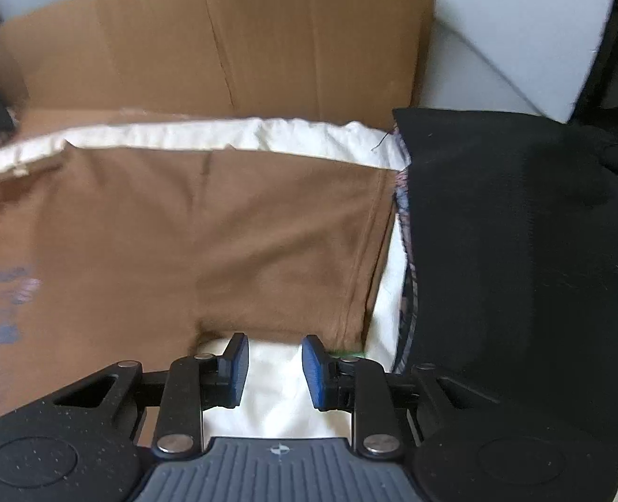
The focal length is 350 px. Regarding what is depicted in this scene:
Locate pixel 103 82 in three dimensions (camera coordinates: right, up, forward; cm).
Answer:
(-33.2, 28.2, 45.4)

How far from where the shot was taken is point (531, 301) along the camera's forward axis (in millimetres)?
176

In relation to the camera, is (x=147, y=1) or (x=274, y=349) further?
(x=147, y=1)

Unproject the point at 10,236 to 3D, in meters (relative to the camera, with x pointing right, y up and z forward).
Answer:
(-0.354, 0.020, 0.304)

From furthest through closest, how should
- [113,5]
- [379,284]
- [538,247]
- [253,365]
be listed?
[113,5] → [379,284] → [253,365] → [538,247]

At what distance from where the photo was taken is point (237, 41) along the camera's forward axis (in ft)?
1.143

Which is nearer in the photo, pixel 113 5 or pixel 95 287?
pixel 95 287

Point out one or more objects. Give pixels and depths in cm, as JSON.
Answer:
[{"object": "white bedding", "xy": [285, 137], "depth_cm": 38.3}]

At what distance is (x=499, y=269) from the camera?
187 mm

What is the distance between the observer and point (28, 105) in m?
0.539

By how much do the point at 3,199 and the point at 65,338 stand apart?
273mm

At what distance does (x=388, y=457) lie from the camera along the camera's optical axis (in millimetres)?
53

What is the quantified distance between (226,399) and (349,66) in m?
0.355

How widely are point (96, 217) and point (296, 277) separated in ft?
0.738

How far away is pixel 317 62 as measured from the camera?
0.347 metres

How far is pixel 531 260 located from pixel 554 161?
4.81 inches

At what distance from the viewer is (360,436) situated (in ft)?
0.191

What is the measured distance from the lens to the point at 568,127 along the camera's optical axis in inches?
11.14
